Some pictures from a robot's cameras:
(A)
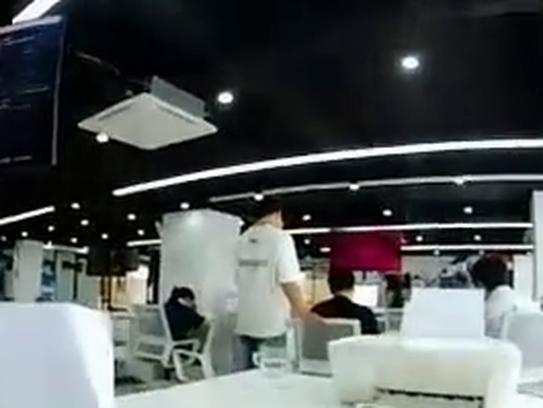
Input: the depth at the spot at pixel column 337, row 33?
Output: From the viewpoint of this photo, the spot at pixel column 337, row 33 is 2.96 m away.
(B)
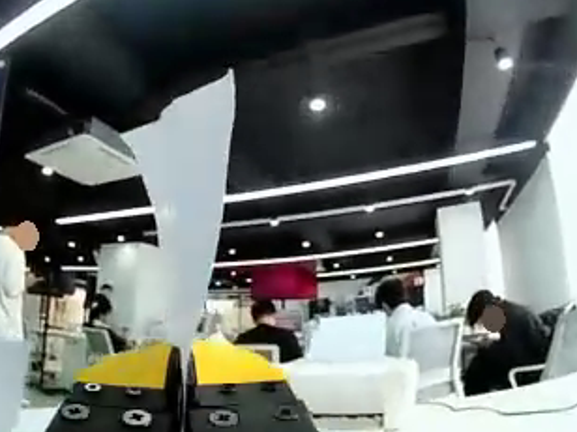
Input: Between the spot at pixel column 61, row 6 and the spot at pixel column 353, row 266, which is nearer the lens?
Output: Out of the spot at pixel column 353, row 266 and the spot at pixel column 61, row 6, closest to the camera is the spot at pixel column 61, row 6.
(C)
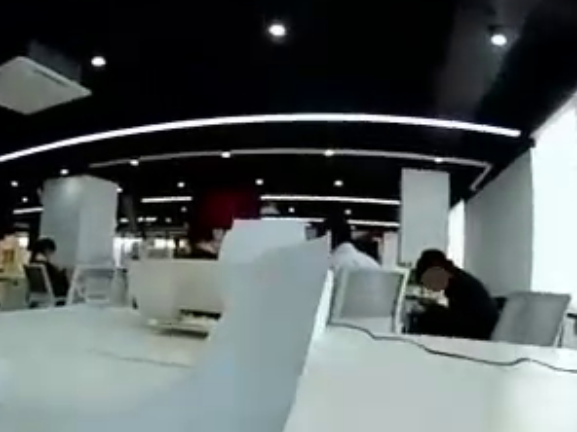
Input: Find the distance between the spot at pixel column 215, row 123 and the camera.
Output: Measured from the camera, the spot at pixel column 215, row 123 is 4.44 m away.
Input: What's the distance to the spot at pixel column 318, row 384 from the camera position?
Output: The depth of the spot at pixel column 318, row 384 is 0.45 m.
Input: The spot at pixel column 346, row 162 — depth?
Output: Measured from the camera, the spot at pixel column 346, row 162 is 5.85 m away.
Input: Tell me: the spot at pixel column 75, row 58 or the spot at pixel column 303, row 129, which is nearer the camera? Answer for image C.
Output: From the camera's viewpoint, the closer of the spot at pixel column 75, row 58 and the spot at pixel column 303, row 129 is the spot at pixel column 75, row 58.
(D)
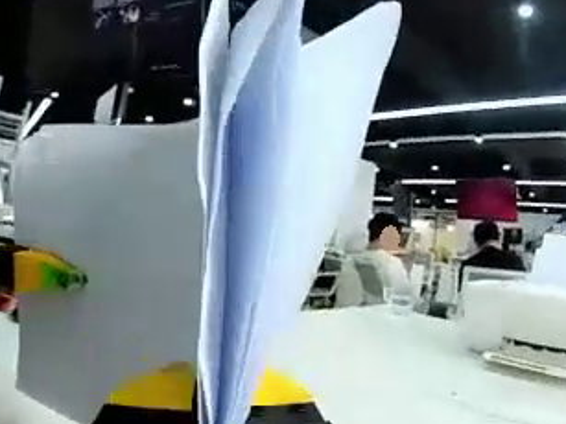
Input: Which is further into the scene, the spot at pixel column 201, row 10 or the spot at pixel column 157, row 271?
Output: Comparing the spot at pixel column 201, row 10 with the spot at pixel column 157, row 271, the object at greater depth is the spot at pixel column 201, row 10.
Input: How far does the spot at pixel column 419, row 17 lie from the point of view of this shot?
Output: Looking through the camera, the spot at pixel column 419, row 17 is about 2.86 m away.
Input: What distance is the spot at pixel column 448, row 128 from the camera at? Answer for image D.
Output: The camera is separated from the spot at pixel column 448, row 128 by 4.96 m.
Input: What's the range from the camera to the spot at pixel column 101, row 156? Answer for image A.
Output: By my estimate, the spot at pixel column 101, row 156 is 4.74 m from the camera.
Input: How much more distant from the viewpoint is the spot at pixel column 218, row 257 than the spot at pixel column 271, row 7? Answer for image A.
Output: From the camera, the spot at pixel column 218, row 257 is more distant than the spot at pixel column 271, row 7 by 3.48 m.
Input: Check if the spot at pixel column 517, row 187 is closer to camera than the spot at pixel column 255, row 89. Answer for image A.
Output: No
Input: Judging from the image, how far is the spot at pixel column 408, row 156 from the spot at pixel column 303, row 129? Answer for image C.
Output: The Euclidean distance from the spot at pixel column 408, row 156 to the spot at pixel column 303, row 129 measures 1.41 m.
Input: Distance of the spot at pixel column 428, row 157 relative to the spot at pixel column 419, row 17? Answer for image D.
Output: A straight line from the spot at pixel column 419, row 17 to the spot at pixel column 428, row 157 would be 3.31 m long.
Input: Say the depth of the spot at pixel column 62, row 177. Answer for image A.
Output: The picture puts the spot at pixel column 62, row 177 at a depth of 5.19 m.
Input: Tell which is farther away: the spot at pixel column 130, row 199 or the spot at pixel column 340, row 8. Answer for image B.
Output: Looking at the spot at pixel column 130, row 199 and the spot at pixel column 340, row 8, the one further back is the spot at pixel column 130, row 199.
